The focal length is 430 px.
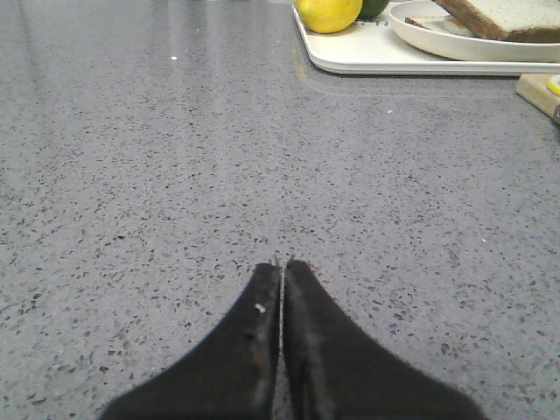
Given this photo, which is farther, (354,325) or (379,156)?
(379,156)

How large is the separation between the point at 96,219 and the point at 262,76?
22.3 centimetres

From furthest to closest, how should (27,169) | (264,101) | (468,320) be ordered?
(264,101) > (27,169) > (468,320)

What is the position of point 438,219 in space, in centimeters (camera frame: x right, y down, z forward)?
(8.1, 1.5, 22.0)

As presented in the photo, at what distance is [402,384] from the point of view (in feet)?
0.215

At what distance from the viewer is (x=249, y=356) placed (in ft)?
0.245

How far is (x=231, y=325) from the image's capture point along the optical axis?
8.6 centimetres

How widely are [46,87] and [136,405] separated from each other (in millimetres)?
353

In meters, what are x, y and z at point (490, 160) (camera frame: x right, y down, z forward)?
(0.132, -0.019, 0.271)

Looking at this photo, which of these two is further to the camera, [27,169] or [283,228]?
[27,169]

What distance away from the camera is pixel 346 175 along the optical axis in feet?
0.828

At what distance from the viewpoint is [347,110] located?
0.330 m

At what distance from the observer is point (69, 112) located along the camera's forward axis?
12.21 inches

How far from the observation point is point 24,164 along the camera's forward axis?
252 mm

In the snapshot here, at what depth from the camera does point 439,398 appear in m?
0.062

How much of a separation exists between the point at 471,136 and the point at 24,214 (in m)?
0.276

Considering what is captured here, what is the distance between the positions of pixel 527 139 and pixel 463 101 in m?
0.068

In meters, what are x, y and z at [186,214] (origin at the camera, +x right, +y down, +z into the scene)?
(-0.047, 0.012, 0.216)

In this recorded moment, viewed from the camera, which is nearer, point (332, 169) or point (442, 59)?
point (332, 169)

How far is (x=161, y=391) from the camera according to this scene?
6.4 cm

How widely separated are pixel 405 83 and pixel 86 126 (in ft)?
0.865

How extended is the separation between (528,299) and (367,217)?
0.077 metres

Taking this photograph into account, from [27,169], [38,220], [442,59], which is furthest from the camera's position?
[442,59]
